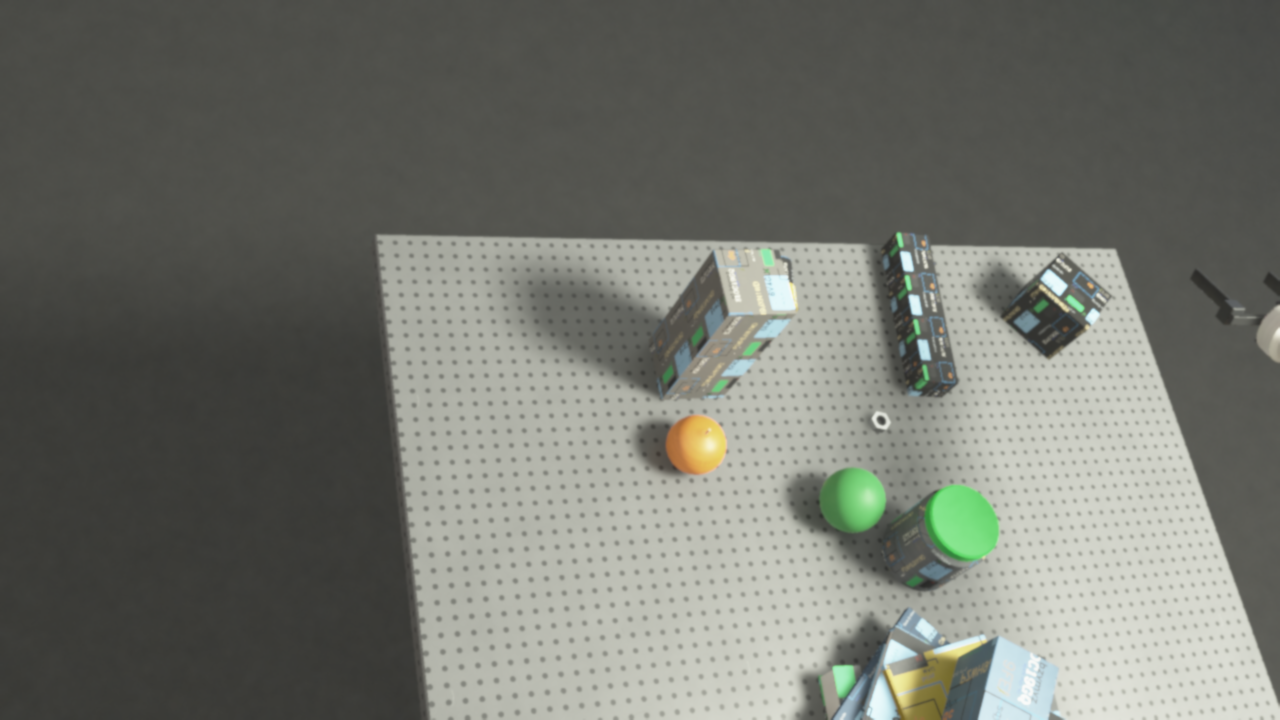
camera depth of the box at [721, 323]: 132 cm
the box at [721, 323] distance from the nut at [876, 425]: 29 cm
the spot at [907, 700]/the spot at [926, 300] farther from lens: The spot at [926, 300]
